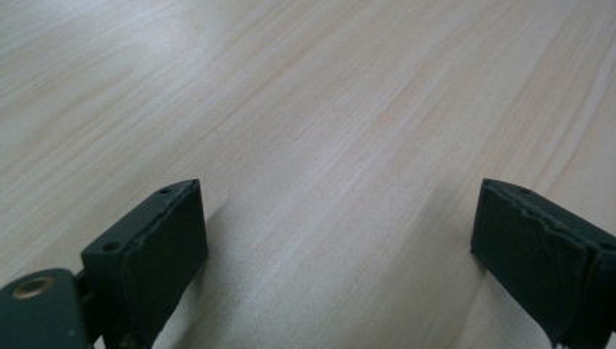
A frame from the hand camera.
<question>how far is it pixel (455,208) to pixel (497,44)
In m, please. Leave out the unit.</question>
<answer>0.09</answer>
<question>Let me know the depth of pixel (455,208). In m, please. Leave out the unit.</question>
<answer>0.12</answer>
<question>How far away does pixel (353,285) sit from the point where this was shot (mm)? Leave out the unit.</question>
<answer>111</answer>
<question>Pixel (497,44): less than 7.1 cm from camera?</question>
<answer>No.</answer>
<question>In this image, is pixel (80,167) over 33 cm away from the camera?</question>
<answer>No.</answer>
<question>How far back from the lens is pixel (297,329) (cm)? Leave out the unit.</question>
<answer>10</answer>
